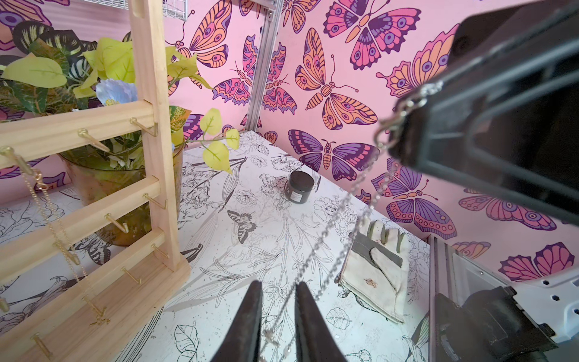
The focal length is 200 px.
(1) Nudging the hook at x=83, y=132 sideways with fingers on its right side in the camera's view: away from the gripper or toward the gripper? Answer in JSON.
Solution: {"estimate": "away from the gripper"}
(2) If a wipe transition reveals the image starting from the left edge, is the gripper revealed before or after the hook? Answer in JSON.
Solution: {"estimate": "after"}
